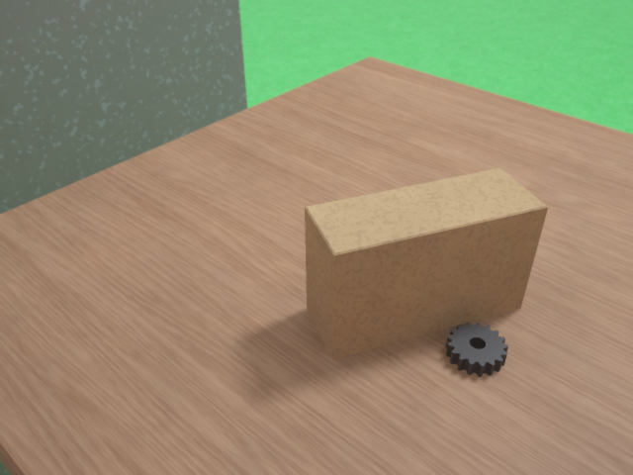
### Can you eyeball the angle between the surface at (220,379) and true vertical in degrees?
90°

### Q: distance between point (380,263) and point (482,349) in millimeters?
76mm

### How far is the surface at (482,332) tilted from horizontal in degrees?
1°

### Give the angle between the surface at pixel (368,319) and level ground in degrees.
90°

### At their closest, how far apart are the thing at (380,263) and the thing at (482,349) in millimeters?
6mm

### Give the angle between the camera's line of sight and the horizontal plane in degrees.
37°

